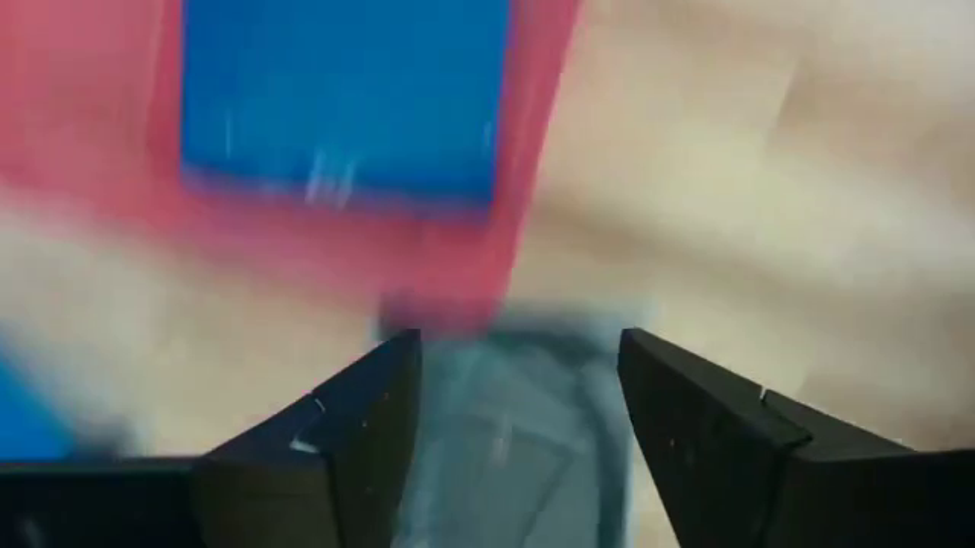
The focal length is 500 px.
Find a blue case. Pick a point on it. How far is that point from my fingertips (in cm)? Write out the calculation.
Where the fingertips would meet: pixel (533, 358), depth ~ 10.9 cm
Blue case: pixel (343, 90), depth ~ 19.8 cm
Ahead = object depth - fingertip depth = 19.8 - 10.9 = 8.9 cm
Right of the fingertips ~ -6.7 cm
Down from the fingertips ~ -9.2 cm
Total distance = sqrt(ahead**2 + right**2 + down**2) = sqrt(8.9**2 + (-6.7)**2 + (-9.2)**2) = 14.4 cm
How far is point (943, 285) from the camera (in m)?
0.21
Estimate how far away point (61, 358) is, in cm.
24.8
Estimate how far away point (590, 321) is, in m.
0.22
